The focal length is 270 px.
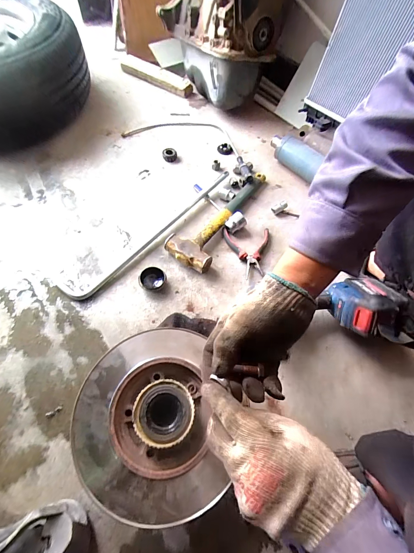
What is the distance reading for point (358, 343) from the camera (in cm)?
54.8

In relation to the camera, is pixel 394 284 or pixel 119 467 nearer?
pixel 119 467

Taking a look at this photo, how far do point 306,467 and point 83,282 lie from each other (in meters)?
0.521

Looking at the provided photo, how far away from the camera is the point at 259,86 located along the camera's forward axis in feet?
2.881

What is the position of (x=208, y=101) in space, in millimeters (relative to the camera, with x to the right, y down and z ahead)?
(6, -584, 895)

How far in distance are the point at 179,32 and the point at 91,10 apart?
738 millimetres

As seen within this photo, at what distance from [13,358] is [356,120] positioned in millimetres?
630

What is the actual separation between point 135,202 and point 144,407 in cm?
51.5

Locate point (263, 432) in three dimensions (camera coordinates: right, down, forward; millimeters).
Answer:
(50, 137, 234)

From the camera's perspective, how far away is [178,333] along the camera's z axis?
1.461 feet

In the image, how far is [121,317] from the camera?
545 millimetres

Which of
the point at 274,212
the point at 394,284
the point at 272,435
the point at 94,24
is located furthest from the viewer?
the point at 94,24

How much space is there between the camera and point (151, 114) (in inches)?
35.61

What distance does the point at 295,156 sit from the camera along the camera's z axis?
2.445 feet

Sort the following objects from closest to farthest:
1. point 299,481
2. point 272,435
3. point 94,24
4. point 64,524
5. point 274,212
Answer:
point 299,481 → point 272,435 → point 64,524 → point 274,212 → point 94,24

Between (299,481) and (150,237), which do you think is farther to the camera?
(150,237)

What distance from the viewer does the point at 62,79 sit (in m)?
0.777

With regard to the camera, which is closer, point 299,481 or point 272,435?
point 299,481

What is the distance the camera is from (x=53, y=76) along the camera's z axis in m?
0.739

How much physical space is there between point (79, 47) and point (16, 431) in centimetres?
103.4

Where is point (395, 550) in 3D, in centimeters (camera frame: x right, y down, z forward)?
(13.5, 19.6, 18.9)

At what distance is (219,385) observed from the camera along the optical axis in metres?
0.276

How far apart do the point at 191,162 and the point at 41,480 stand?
77.8cm
